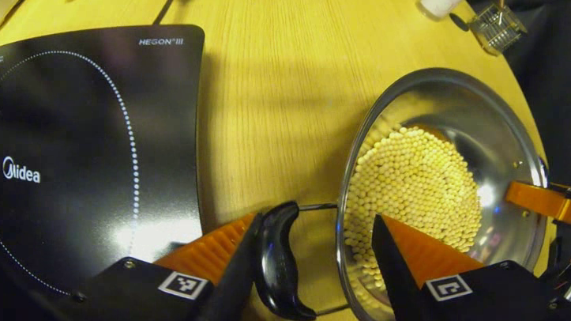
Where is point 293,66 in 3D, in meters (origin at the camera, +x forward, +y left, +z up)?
(0.224, -0.006, 0.101)

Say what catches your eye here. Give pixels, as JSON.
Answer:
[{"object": "induction cooktop", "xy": [81, 145]}]

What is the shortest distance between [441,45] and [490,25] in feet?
0.586

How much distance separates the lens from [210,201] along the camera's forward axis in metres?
0.181

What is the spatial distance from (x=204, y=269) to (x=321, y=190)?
127mm

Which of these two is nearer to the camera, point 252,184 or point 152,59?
point 152,59

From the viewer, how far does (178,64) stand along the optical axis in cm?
14.3

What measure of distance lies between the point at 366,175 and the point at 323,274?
0.100 metres

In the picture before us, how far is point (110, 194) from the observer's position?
0.390ft

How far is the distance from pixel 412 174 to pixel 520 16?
2.567 ft

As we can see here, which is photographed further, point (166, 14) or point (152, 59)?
point (166, 14)

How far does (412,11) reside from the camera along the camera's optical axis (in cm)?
30.2

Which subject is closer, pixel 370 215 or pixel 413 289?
pixel 413 289

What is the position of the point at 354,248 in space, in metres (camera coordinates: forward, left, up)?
(0.177, -0.049, -0.078)

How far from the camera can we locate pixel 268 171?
196 millimetres

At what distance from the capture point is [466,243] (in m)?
0.203

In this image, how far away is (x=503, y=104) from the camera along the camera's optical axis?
0.598 feet

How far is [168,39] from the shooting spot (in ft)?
0.474
